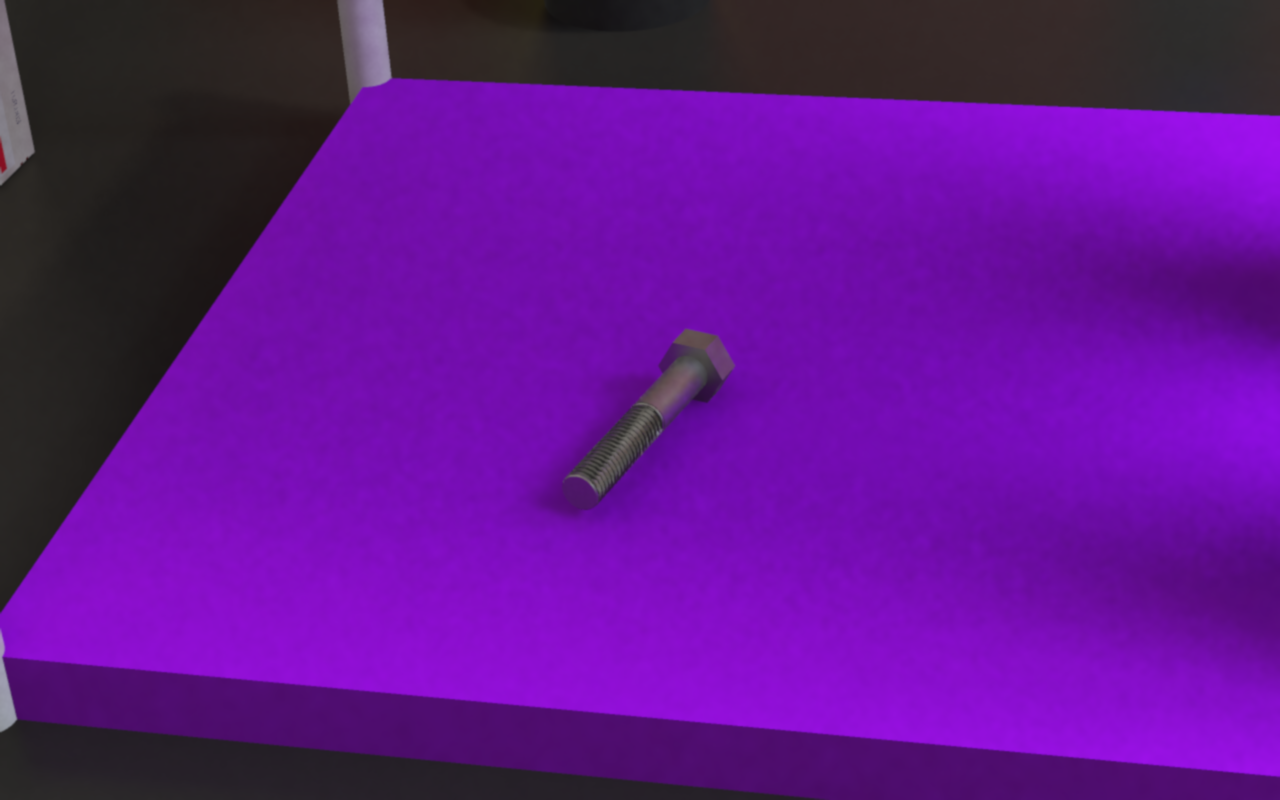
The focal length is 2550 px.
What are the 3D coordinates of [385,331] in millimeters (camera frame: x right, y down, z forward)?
(-54, -15, 542)

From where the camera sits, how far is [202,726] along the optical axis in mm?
452

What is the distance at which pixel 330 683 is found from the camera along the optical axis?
1.448 feet

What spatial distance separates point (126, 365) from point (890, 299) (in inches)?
6.64

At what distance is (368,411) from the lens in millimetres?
516

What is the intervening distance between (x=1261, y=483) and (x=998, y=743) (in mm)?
92

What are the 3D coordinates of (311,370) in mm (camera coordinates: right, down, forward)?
(-68, -6, 530)

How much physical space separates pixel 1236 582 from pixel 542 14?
325 mm

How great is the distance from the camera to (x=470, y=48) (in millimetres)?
697

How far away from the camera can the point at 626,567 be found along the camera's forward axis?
46.6 centimetres

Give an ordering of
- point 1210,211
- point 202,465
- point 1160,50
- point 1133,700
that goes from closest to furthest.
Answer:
point 1133,700 → point 202,465 → point 1210,211 → point 1160,50

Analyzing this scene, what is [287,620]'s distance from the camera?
45.8 cm

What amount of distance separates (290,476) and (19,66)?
254mm

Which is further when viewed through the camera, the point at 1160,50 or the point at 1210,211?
the point at 1160,50

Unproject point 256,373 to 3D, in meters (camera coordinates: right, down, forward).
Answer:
(-0.080, -0.005, 0.530)

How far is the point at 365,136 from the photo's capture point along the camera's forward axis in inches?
24.49

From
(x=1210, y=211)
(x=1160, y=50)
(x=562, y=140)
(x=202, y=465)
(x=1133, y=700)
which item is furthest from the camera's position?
(x=1160, y=50)

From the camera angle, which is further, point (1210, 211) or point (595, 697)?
point (1210, 211)

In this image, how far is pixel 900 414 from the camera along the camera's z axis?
0.504 m

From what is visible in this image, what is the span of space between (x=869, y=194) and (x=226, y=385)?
6.10 inches

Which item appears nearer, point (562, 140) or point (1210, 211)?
point (1210, 211)

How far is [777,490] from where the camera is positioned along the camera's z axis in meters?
0.484

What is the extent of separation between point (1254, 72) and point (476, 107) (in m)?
0.201
